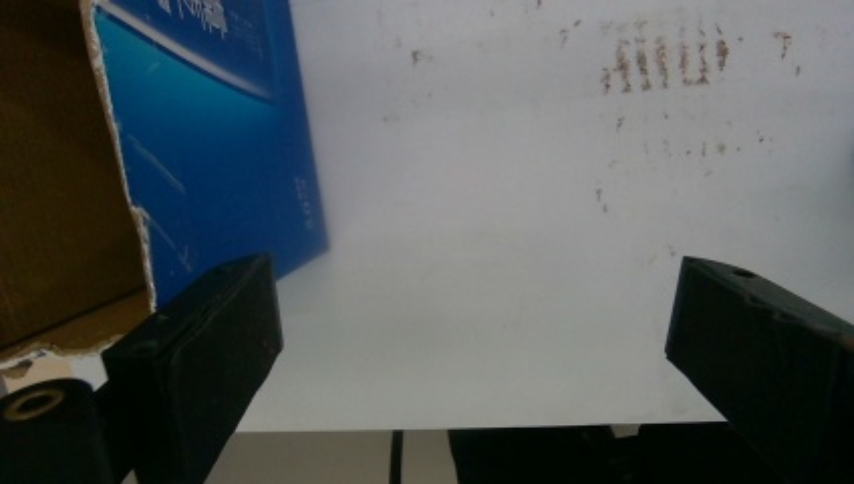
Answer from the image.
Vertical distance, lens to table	29 centimetres
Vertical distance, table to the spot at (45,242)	11 centimetres
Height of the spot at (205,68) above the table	11 centimetres
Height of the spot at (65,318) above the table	11 centimetres
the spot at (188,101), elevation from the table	13 centimetres
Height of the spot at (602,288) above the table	0 centimetres
